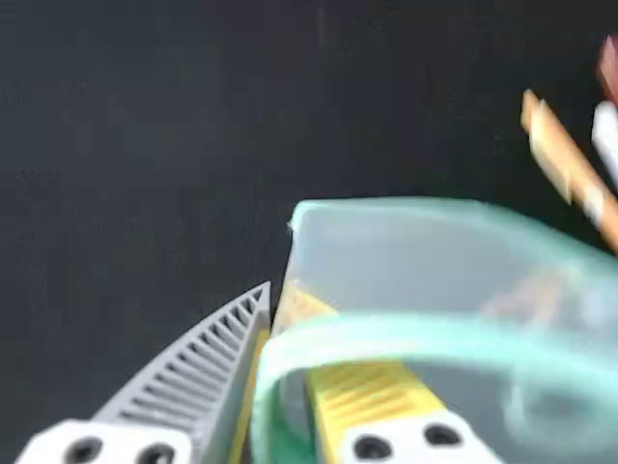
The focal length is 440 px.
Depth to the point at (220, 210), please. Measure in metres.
Depth: 0.241m.
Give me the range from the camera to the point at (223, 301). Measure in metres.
0.229m.
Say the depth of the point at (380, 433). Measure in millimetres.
Close to 73mm.
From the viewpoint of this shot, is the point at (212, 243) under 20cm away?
no
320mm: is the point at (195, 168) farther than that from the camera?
no
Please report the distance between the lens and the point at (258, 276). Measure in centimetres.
22.9cm, roughly.
